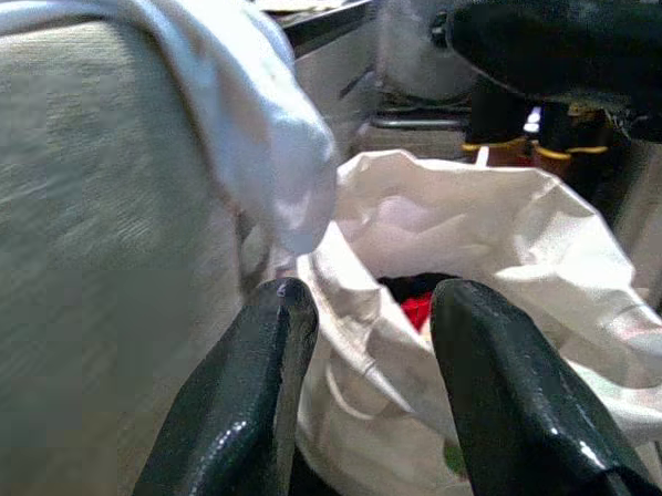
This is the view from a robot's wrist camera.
Work out which of the red garment at pixel (419, 310) and pixel (623, 21) is closer to the camera. Tell me briefly. Answer: Should be pixel (623, 21).
Work out which of pixel (296, 287) and pixel (102, 400) is closer to the camera. Tell me briefly. Answer: Should be pixel (296, 287).
Work out which of pixel (300, 349) and pixel (133, 248) is closer to the camera. Tell me briefly. Answer: Should be pixel (300, 349).
Work out which of pixel (524, 9) and pixel (373, 389) is closer to the camera. Tell me briefly. Answer: Should be pixel (524, 9).
Q: distance between pixel (524, 9) and the red garment at pixel (419, 310)? Tell me briefly. Answer: 542 mm or so.
Measure the straight-line distance from pixel (296, 287) to pixel (300, 349). Tell me briefly. Answer: Close to 15 mm.
